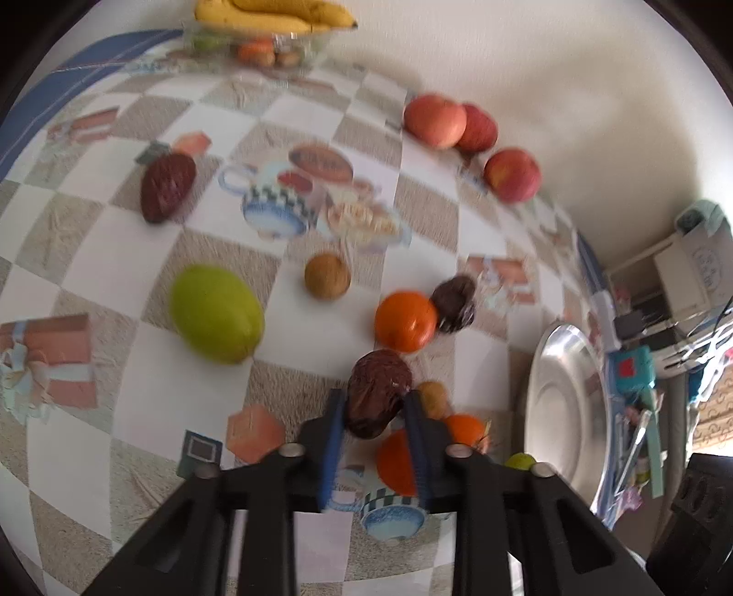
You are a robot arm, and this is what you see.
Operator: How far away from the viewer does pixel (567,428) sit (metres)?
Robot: roughly 0.256 m
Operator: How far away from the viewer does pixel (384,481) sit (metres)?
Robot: roughly 0.130 m
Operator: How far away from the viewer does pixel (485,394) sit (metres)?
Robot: roughly 0.204 m
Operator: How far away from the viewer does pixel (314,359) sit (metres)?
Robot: roughly 0.150 m
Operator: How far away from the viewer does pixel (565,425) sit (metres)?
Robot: roughly 0.254 m
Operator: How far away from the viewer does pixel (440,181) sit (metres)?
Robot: roughly 0.253 m
